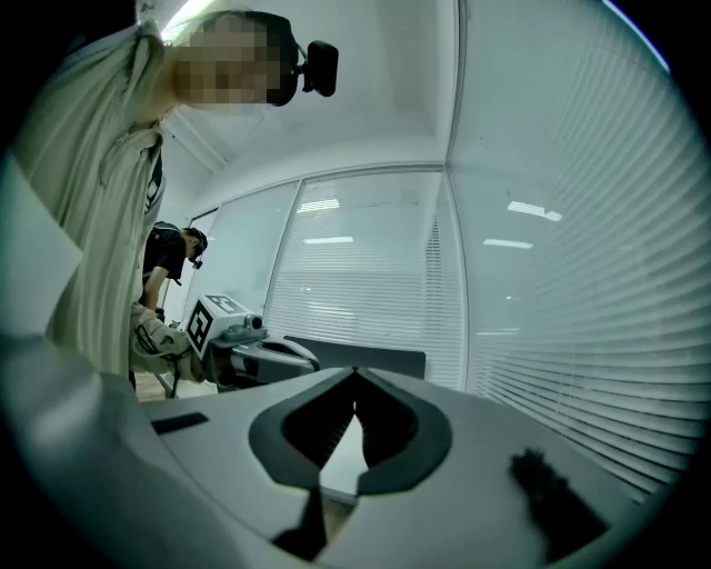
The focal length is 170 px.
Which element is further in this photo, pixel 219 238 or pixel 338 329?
pixel 219 238

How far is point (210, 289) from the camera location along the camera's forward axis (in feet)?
3.722

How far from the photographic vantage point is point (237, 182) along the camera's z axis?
1.441m

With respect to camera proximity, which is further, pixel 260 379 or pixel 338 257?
pixel 338 257

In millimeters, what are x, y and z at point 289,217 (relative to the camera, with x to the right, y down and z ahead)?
(-477, -461, 1105)

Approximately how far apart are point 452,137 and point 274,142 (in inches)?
68.70

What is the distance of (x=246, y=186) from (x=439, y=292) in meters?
1.913

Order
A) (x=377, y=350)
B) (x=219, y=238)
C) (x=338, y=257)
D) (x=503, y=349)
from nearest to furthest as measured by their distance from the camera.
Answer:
(x=503, y=349)
(x=377, y=350)
(x=338, y=257)
(x=219, y=238)

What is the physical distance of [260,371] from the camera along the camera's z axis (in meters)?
0.152

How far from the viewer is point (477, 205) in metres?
0.639

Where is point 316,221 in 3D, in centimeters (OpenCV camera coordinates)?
(-26.4, -39.5, 104.7)

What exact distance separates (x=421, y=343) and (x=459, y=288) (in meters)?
0.330

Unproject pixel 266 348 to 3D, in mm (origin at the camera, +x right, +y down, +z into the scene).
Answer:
(-119, 88, 197)

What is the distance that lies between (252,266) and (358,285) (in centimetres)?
77.3

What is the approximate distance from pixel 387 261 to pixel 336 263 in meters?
0.282

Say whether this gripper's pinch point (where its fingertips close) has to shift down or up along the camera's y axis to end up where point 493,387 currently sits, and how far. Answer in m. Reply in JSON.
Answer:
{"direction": "down", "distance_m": 0.326}

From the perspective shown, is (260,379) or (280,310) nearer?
(260,379)

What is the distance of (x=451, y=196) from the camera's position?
34.83 inches

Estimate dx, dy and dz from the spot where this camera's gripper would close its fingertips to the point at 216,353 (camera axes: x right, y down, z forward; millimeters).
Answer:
(-152, 29, 42)

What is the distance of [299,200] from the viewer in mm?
1148

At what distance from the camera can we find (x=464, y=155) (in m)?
0.673

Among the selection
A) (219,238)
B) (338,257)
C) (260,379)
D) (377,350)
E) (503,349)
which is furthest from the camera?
(219,238)

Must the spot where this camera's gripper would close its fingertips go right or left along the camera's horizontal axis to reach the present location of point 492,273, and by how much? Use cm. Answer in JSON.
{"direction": "right", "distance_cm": 53.5}

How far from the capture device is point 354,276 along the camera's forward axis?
0.890 m

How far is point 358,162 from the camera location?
1.101 meters

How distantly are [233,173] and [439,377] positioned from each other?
8.714ft

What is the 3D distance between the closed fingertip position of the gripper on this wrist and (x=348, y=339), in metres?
0.743
